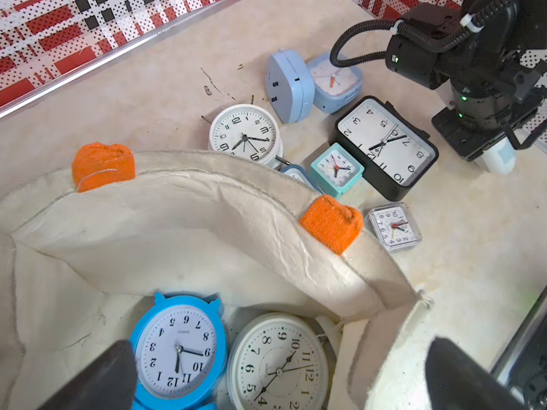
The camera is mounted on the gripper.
Suppose another picture is butted against this photo's left edge. Is the blue twin-bell alarm clock near 176,354 nearer that shared border than the opposite edge?
yes

If someone slid the blue twin-bell alarm clock near 176,354 farther out on the gripper's same side, would it move left or right as seen by the camera?
left

Is the claim 'the floppy cream canvas bag near 168,218 is not on the left side of the photo' correct?
no

